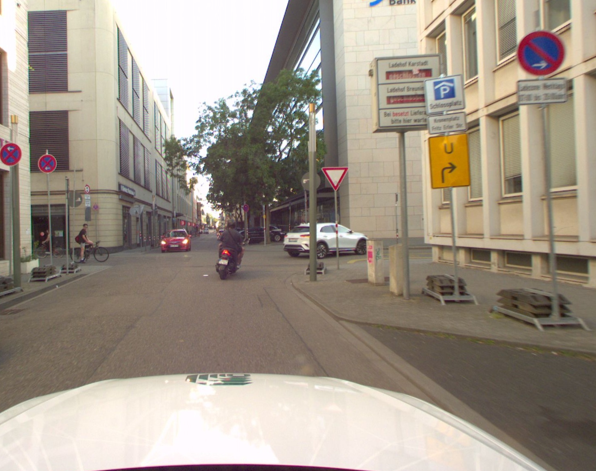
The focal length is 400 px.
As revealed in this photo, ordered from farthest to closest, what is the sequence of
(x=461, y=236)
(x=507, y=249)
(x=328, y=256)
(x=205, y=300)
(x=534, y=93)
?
(x=328, y=256) → (x=461, y=236) → (x=507, y=249) → (x=205, y=300) → (x=534, y=93)

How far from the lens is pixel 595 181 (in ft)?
27.8

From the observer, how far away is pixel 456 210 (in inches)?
484

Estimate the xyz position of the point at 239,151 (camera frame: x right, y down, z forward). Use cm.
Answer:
(-382, -522, 2459)

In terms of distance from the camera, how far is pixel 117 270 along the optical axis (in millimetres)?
13525

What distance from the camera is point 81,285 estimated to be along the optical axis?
10.3 metres

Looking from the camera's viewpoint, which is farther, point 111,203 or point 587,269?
point 111,203

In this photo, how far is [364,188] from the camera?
31994 mm

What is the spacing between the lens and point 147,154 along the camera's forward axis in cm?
3895

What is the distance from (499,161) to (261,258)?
9.75 m

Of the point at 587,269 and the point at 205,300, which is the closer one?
the point at 205,300

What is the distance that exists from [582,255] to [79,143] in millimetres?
26044

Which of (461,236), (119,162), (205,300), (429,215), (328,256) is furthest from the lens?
(119,162)

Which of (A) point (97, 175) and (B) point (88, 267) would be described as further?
(A) point (97, 175)

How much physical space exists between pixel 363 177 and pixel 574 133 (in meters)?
23.6

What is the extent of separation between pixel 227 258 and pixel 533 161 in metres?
7.27

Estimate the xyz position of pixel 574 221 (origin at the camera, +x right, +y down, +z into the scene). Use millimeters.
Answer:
(5113, -286, 8986)

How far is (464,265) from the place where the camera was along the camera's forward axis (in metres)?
12.4

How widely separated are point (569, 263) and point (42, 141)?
2754 centimetres

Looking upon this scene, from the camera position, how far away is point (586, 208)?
8502 millimetres

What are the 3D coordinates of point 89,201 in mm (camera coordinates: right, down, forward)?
(-13417, -2150, 23197)

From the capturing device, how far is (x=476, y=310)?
692 centimetres

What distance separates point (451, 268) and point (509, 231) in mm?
1897
